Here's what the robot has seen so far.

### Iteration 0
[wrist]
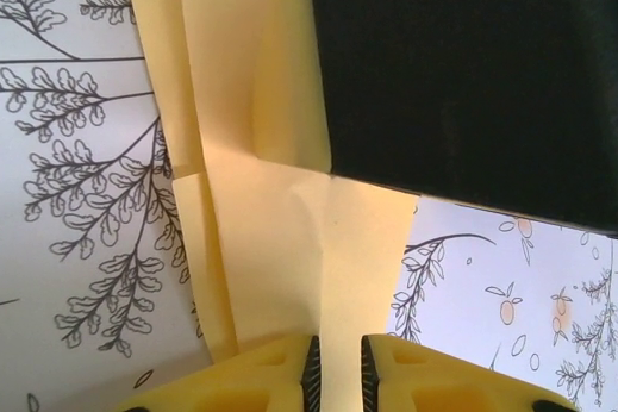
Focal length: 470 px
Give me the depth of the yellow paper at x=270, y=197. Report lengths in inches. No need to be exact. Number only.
4

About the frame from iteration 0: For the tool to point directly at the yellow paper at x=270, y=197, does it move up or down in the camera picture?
up


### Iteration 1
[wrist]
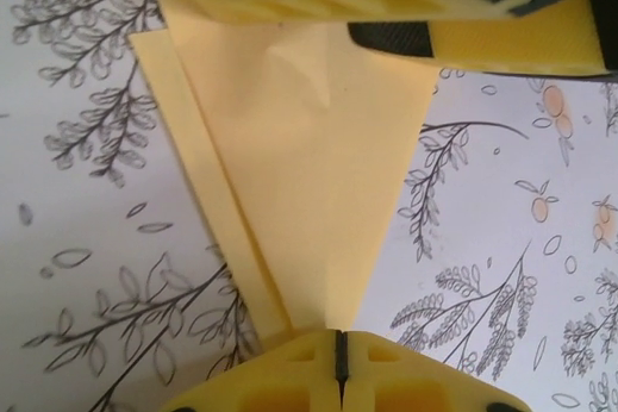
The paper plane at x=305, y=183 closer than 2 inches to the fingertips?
Yep

